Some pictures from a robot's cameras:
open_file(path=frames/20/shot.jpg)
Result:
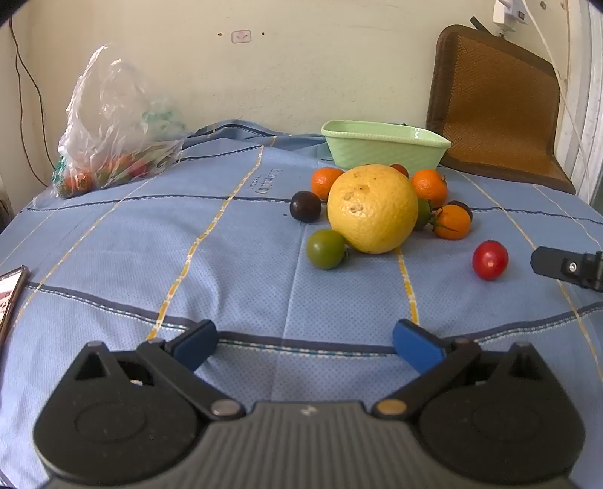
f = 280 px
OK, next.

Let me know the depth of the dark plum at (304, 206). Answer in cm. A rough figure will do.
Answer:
24 cm
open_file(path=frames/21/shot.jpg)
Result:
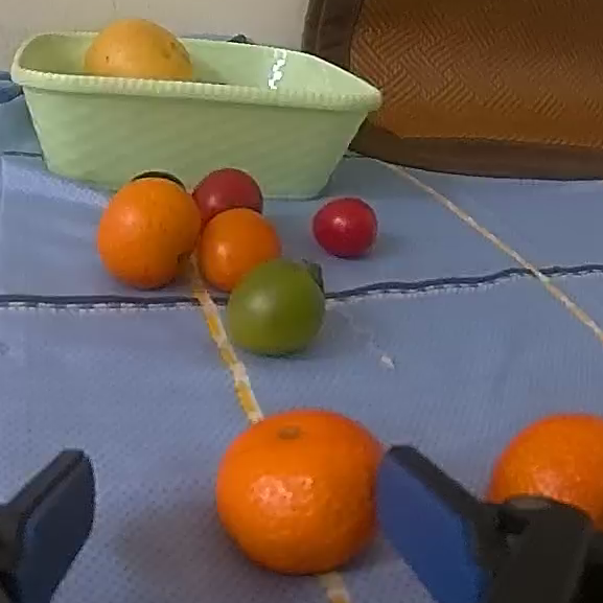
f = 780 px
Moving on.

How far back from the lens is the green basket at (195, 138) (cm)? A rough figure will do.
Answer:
34 cm
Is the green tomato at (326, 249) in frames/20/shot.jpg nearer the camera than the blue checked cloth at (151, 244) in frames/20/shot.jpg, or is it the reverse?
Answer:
The green tomato
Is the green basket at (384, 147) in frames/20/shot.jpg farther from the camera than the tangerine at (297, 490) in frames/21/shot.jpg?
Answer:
Yes
